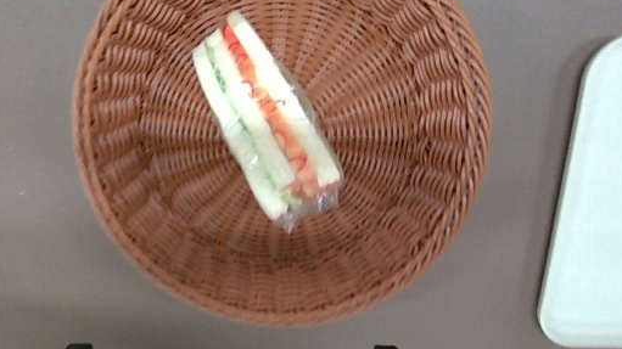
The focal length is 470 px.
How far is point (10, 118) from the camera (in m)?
0.390
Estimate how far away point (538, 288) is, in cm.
41.5
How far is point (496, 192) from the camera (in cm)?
39.0
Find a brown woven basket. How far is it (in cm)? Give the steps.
Position in the image: (379, 43)
Edges: (74, 117), (489, 117)
Size in pixels = 489 - 74 = 415 px
Physical size ~ 28.5 cm
Distance = focal length * physical size / size in pixels = 470 * 28.5 / 415 = 32.3 cm
